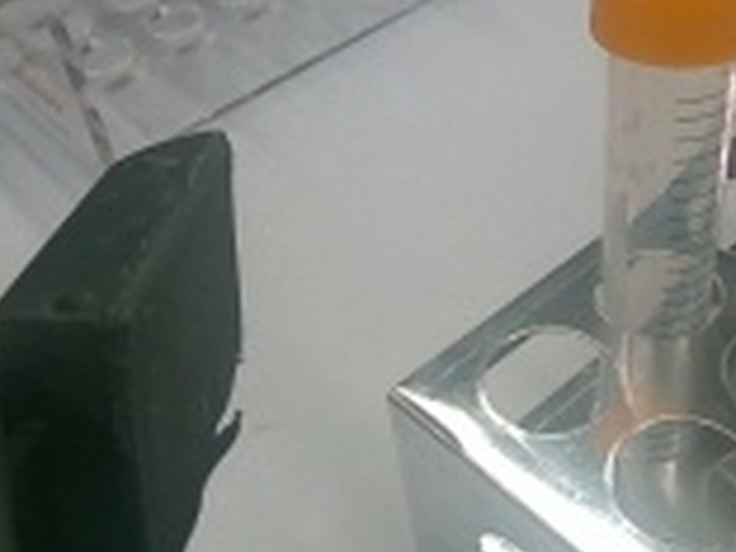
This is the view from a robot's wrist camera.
The surface at 535,58 or the surface at 639,497: which one is farther away from the camera?
=> The surface at 535,58.
Checking: how far is the surface at 639,497 from the surface at 535,58?
=> 21.8cm.
What's the distance to the surface at 672,30 from the camera position?
=> 11.6cm.
From this vantage point, how far off is the surface at 351,450?
=> 22.9cm.
